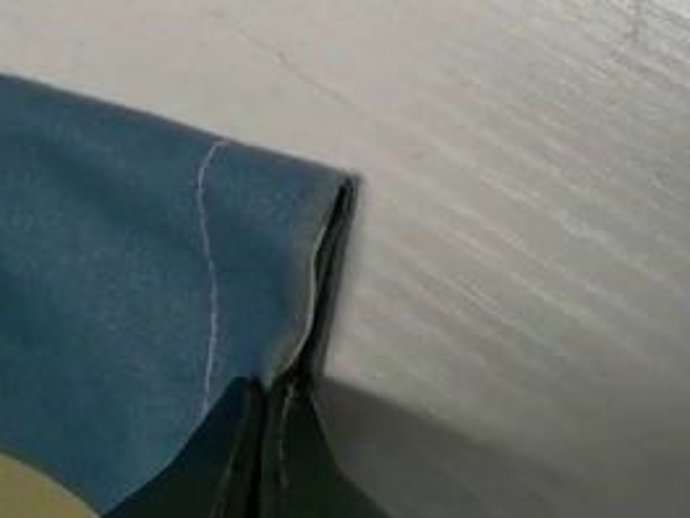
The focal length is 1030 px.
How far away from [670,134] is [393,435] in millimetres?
54

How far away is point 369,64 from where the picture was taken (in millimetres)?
134

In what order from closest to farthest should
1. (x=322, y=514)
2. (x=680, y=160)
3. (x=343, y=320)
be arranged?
(x=322, y=514) < (x=680, y=160) < (x=343, y=320)

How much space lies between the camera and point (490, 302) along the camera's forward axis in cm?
13.1

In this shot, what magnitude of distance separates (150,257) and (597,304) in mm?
64

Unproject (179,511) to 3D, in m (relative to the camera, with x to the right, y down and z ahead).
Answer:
(-0.015, 0.023, 0.093)

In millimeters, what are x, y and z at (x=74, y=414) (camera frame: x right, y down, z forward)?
(-43, 25, 159)

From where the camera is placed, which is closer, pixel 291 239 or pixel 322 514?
pixel 322 514

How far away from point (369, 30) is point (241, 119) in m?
0.023

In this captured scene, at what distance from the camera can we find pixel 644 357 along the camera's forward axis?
0.404 ft

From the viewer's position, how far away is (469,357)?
0.437 ft

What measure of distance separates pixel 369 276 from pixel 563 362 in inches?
1.10

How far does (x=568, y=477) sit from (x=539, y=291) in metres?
0.024

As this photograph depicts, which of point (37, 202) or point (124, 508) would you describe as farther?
point (37, 202)

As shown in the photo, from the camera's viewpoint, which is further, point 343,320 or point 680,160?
point 343,320

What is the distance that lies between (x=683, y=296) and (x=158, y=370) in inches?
2.92

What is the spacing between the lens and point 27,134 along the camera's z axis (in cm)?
15.5

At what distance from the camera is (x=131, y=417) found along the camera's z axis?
15.3 cm

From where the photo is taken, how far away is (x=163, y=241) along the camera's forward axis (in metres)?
0.147

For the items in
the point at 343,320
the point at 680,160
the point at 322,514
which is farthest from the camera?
the point at 343,320

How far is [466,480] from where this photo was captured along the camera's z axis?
13.6cm

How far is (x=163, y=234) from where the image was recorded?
14.7 cm

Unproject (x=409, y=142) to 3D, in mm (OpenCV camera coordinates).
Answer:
(8, -15, 133)
